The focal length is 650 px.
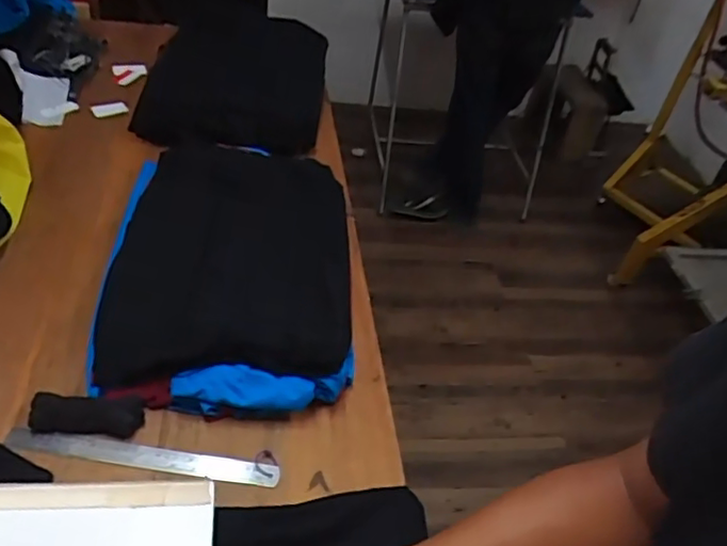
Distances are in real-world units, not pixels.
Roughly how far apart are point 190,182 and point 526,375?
4.439ft

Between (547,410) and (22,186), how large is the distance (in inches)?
60.78

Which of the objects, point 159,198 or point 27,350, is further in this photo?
point 159,198

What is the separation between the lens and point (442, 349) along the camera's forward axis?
81.28 inches

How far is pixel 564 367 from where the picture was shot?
213.3 centimetres

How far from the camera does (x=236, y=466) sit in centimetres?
78.8

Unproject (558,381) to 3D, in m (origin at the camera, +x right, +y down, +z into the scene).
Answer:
(0.625, 0.348, 2.074)

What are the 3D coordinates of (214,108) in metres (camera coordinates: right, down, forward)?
(-0.286, -0.317, 1.244)

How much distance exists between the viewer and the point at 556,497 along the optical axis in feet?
1.388

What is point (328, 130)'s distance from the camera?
1311 millimetres

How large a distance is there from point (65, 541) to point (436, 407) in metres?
1.436

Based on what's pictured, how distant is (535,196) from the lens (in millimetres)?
2860

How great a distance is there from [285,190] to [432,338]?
1067mm

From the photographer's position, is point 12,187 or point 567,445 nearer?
point 12,187

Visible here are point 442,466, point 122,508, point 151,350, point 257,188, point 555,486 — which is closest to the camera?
point 555,486

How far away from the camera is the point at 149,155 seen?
1.242 meters

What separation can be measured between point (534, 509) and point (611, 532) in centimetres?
5.0

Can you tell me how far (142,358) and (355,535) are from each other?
34.6cm

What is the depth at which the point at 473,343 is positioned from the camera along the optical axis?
6.959 feet

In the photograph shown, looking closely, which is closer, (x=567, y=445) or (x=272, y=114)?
(x=272, y=114)

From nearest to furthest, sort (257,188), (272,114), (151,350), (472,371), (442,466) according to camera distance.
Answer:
(151,350) < (257,188) < (272,114) < (442,466) < (472,371)

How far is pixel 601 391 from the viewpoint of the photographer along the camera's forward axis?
2.069 m

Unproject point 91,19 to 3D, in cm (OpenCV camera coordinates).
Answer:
(-66.7, -62.0, 158.0)
